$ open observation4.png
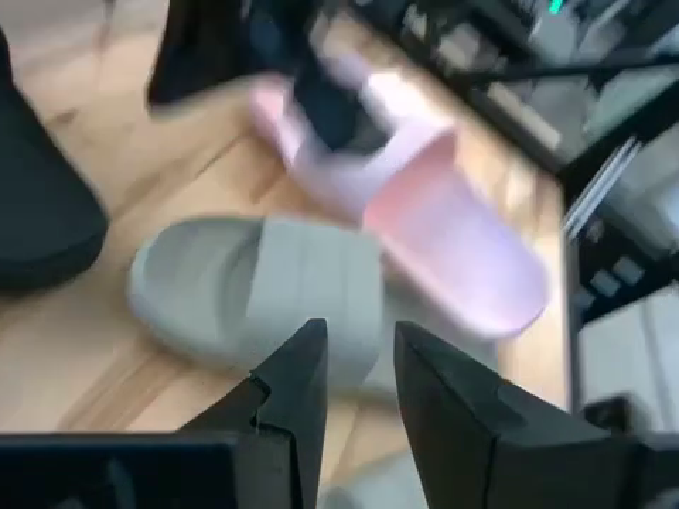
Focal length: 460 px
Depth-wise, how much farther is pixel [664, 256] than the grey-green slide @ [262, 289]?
498 mm.
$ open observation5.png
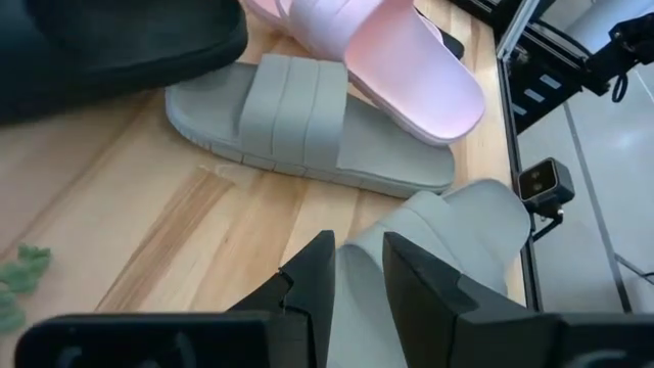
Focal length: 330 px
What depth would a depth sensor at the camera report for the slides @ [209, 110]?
257 mm.
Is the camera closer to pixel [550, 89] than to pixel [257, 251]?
No.
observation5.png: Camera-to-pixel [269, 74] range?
257 mm.
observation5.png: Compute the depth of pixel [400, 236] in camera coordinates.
102 mm.
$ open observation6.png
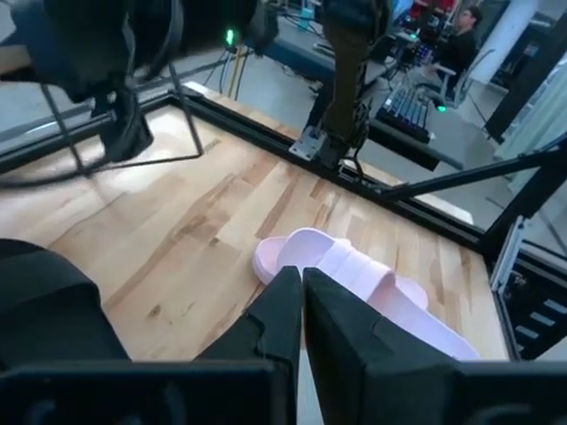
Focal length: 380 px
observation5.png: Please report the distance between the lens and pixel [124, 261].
205 mm.
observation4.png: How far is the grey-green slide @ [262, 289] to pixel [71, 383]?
103 mm.
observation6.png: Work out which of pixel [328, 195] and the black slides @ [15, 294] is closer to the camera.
The black slides @ [15, 294].
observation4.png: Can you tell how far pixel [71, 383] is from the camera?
215 mm.
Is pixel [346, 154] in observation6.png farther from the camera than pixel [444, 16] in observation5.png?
Yes.
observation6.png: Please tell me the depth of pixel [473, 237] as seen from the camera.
825 mm.
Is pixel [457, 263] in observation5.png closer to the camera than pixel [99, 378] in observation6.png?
No.
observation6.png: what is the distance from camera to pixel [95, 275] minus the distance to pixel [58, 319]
93 mm.
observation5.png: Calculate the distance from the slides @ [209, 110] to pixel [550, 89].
778 mm.
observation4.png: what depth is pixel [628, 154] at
639 mm.
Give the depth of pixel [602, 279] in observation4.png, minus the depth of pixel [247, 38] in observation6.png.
502 mm.
